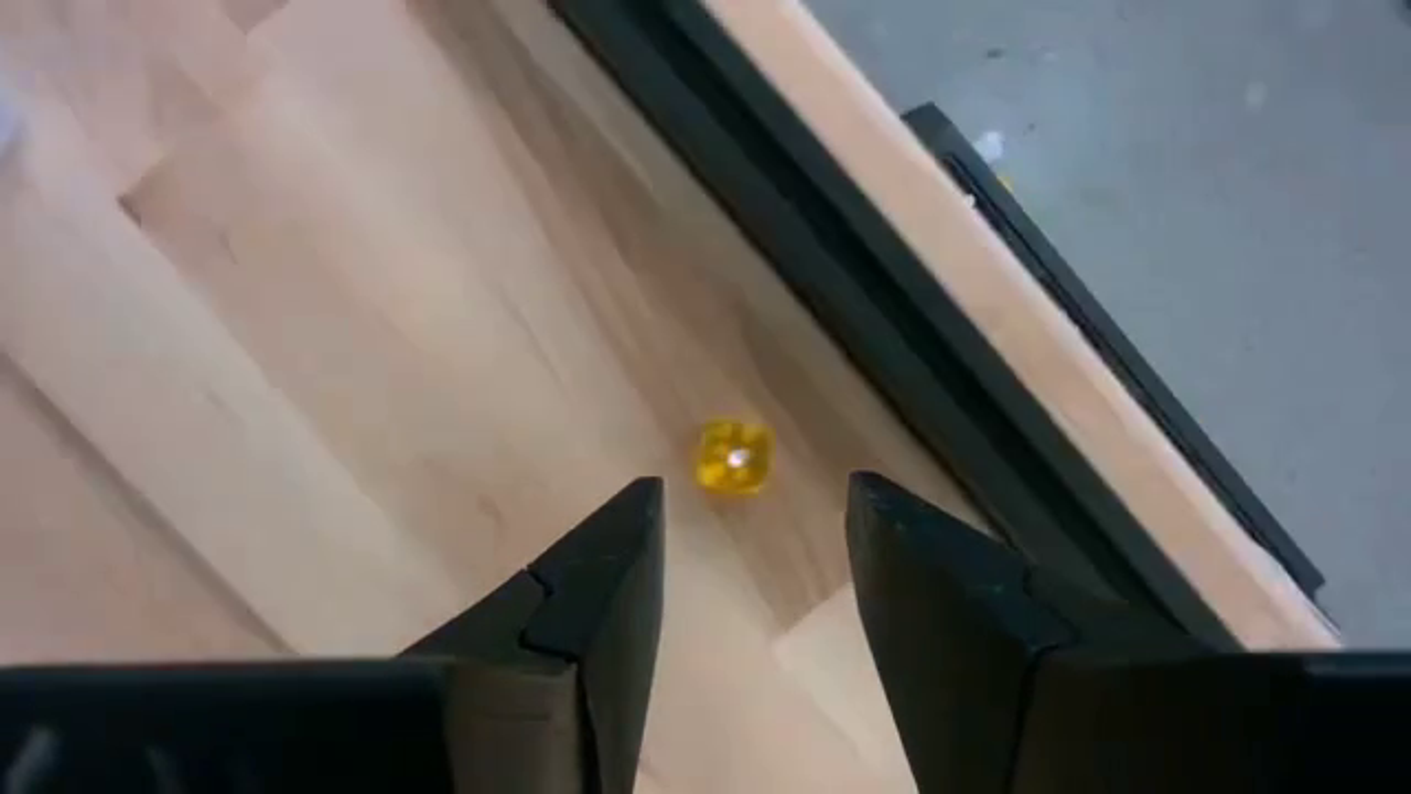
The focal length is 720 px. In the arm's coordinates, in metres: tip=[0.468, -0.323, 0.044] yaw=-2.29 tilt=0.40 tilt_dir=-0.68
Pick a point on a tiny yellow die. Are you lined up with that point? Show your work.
Tiny yellow die: at (735, 459)
Spot straight below the gripper: (756, 489)
Gap right in the picture: about -0.005 m
Gap up in the picture: about 0.005 m
Picture right, in the arm's axes = (cos(yaw), sin(yaw)) = (cos(-2.29), sin(-2.29)) = (-0.659, -0.752)
Picture up, in the arm's axes = (-sin(yaw), cos(yaw)) = (0.752, -0.659)
Move = gap right * picture right + gap up * picture up = -0.005 * (-0.659, -0.752) + 0.005 * (0.752, -0.659) = (0.007, 0.000) m
New position = tip + move = (0.468, -0.323) + (0.007, 0.000) = (0.475, -0.323) m
Length of the move = sqrt(0.007^2 + 0.000^2) = 0.007 m
Lined up (within 0.02 m)? 0.007 < 0.02, so yes
